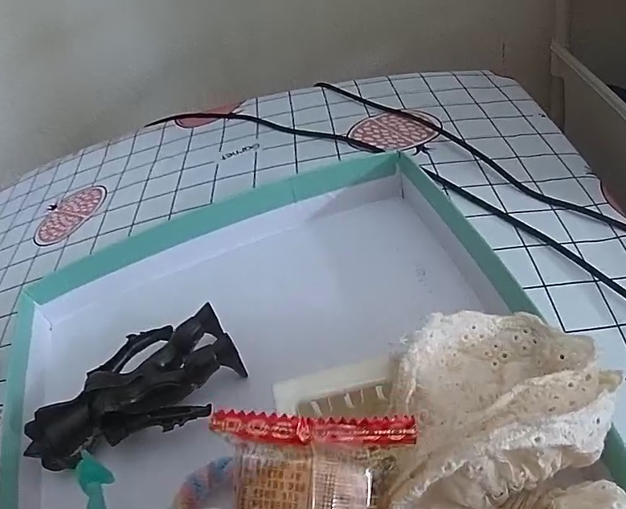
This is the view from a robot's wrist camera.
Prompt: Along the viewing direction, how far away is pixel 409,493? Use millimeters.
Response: 115 millimeters.

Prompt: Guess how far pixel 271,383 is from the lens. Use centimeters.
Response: Roughly 20.7 centimeters from the viewpoint.

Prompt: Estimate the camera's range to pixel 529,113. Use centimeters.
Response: 35.5 centimeters, roughly.

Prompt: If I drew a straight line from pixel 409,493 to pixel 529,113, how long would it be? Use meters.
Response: My estimate is 0.331 meters.

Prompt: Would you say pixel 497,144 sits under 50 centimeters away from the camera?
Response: Yes.

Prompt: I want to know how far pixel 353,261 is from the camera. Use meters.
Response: I'd estimate 0.254 meters.

